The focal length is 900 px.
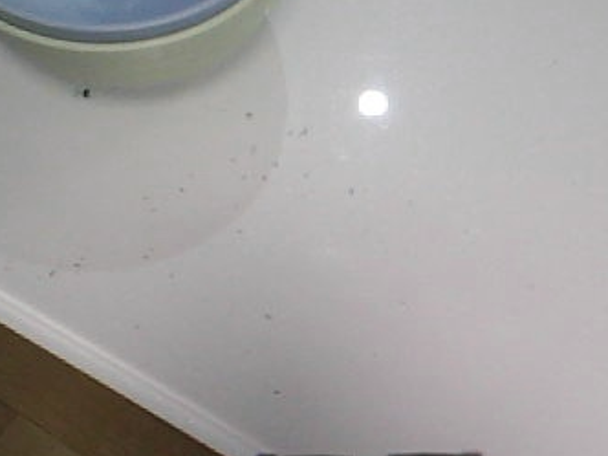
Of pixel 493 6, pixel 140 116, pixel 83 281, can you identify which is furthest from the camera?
pixel 493 6

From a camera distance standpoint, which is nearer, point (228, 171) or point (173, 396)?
point (173, 396)

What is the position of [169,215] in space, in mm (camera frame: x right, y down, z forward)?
(-51, -5, 348)

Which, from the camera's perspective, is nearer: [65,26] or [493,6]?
[65,26]

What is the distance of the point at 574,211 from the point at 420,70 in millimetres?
87

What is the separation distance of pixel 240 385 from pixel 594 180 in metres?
0.161

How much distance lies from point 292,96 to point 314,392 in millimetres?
125

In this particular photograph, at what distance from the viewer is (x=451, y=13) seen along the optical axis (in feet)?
1.285

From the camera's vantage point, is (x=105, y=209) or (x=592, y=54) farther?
(x=592, y=54)

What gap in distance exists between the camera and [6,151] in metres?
0.359

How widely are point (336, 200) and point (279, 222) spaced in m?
0.024

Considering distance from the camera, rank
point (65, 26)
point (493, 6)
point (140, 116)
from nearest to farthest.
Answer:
point (65, 26)
point (140, 116)
point (493, 6)

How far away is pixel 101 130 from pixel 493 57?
0.164 meters

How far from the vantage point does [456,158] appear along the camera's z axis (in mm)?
360

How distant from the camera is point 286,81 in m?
0.376

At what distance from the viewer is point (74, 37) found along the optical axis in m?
0.308

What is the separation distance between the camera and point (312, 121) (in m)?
0.367

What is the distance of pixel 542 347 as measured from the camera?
0.325 m

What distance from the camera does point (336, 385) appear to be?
12.54 inches

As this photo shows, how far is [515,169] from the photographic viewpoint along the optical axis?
35.8 cm

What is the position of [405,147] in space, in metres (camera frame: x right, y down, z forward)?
(0.041, -0.032, 0.362)

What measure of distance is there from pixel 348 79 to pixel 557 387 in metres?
0.151

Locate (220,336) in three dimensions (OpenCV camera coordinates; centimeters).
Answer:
(-3.0, 3.9, 32.6)
